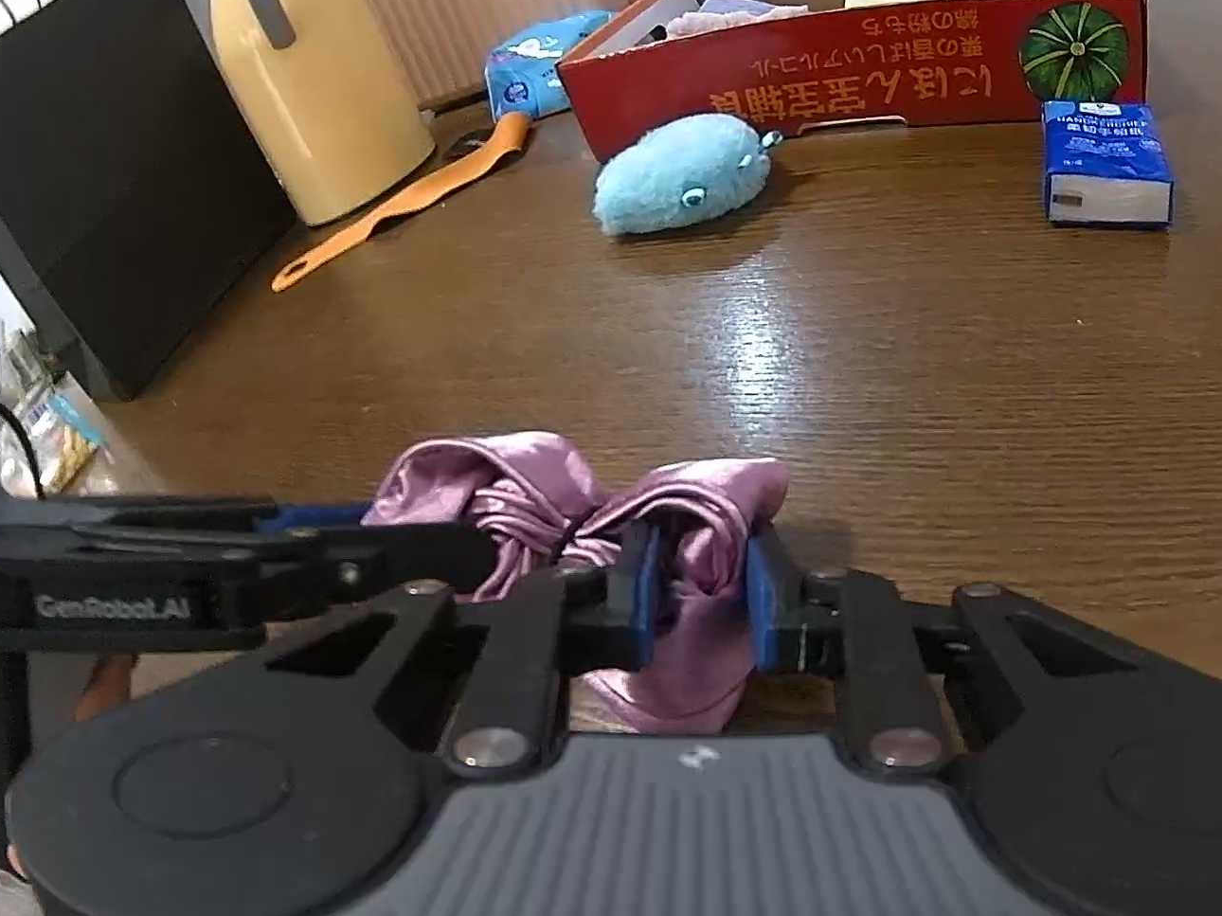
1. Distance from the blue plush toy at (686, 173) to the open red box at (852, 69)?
Approx. 0.107 metres
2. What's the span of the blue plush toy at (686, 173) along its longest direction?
Approx. 0.087 metres
